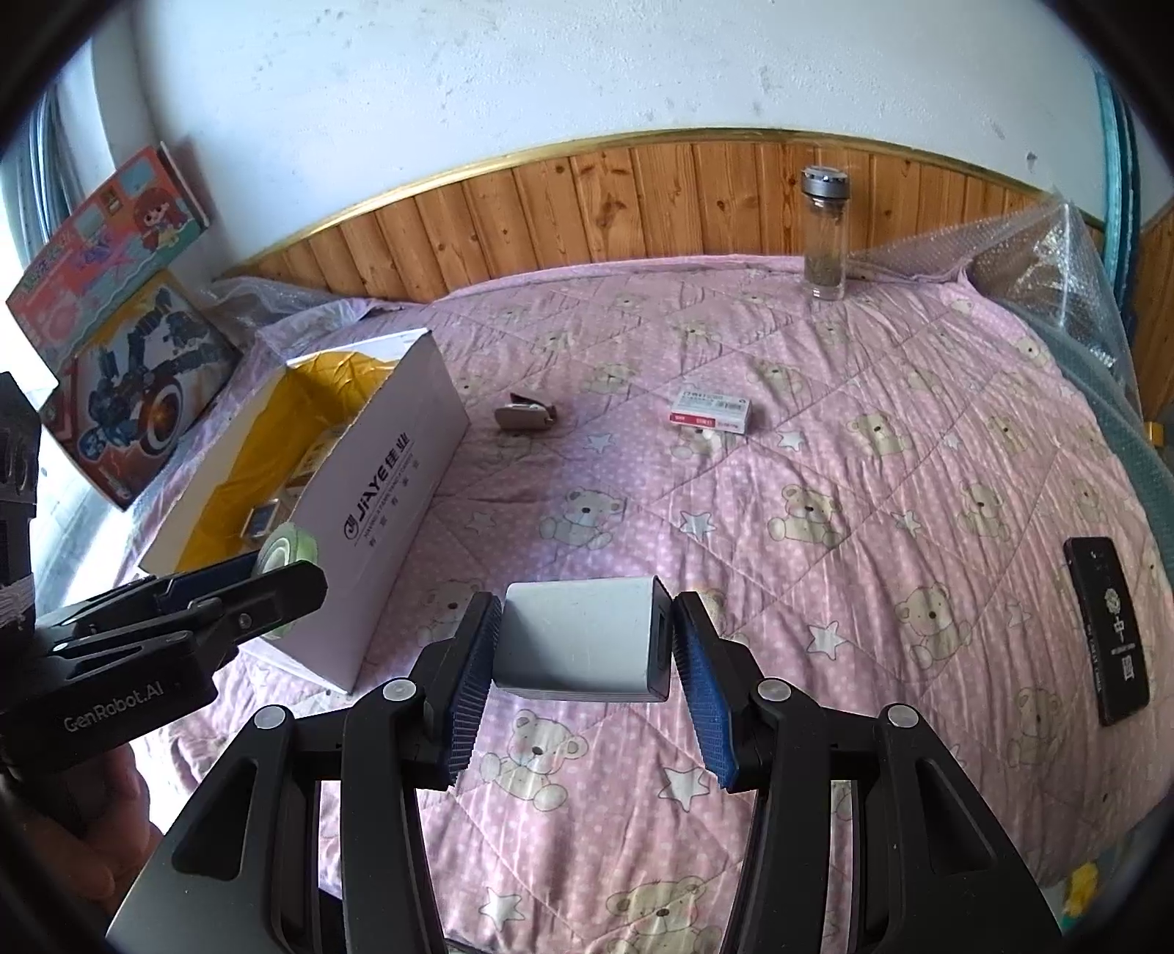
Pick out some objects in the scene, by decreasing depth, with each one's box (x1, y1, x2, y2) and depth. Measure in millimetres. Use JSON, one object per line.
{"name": "brown stapler", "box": [494, 393, 557, 431], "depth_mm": 439}
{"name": "glass water bottle", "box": [802, 166, 850, 300], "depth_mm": 418}
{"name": "white red small box", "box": [669, 387, 751, 434], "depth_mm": 394}
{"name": "white cardboard box", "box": [141, 329, 468, 692], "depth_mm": 312}

